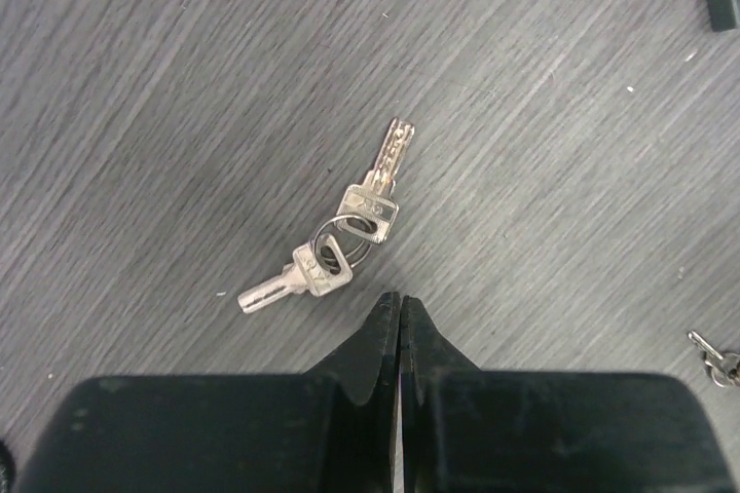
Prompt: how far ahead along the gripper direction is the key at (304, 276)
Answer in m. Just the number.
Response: 0.009

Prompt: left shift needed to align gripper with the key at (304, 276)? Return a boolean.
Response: true

